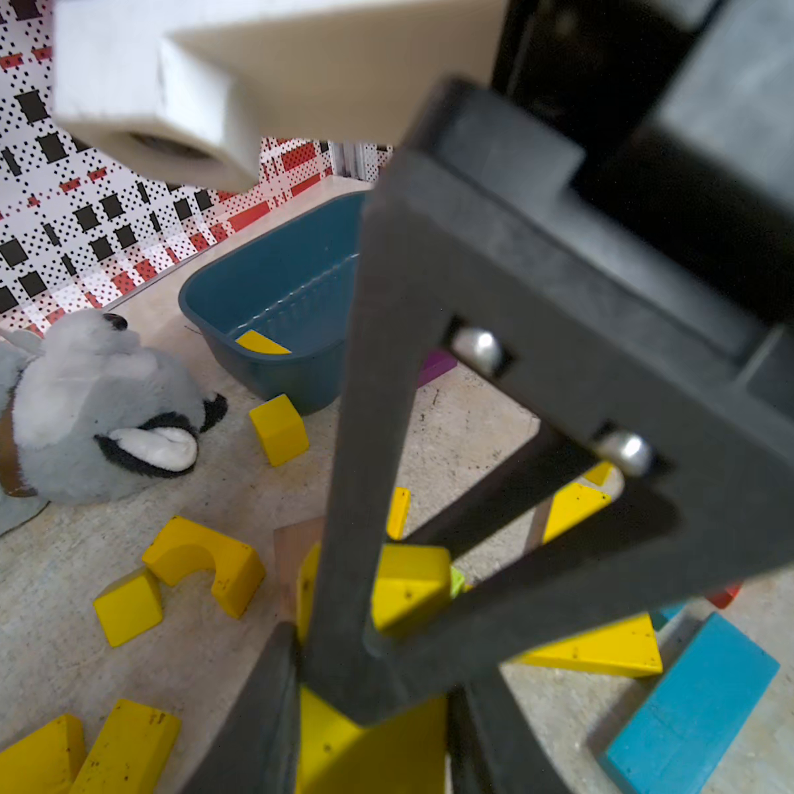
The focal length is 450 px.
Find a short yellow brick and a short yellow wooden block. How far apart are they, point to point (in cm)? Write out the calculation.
Short yellow brick: pixel (278, 423), depth ≈ 30.6 cm
Short yellow wooden block: pixel (186, 550), depth ≈ 25.5 cm
Offset across the image ≈ 7.7 cm
Depth offset = 30.6 − 25.5 = 5.1 cm
Total distance = √(offset across the image² + depth offset²) = √(7.7² + 5.1²) = 9.2 cm
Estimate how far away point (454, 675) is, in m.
0.070
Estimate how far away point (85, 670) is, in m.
0.238
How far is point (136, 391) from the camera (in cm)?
26.2
